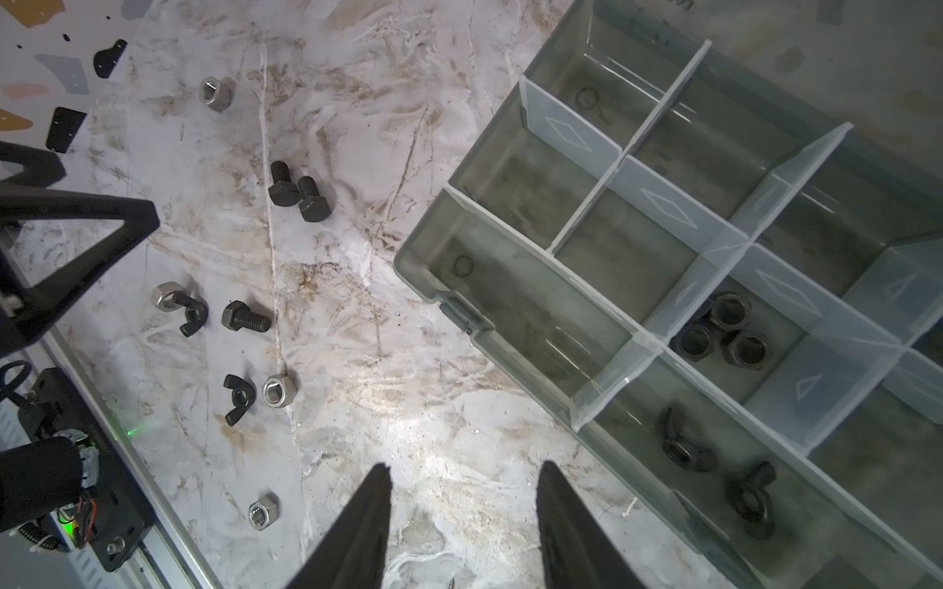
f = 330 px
Q: Looking at the image, how far left or right of the fingertips is the black nut at (744, 348), in inches?
A: Right: 6.7in
Q: Would the hand remain short of the black nut at (744, 348) following a 8.9in forward move along its axis? (Y/N)
A: N
Q: Is the separation between the bolt at (237, 315) and the tool tip below 20in? (Y/N)
A: Y
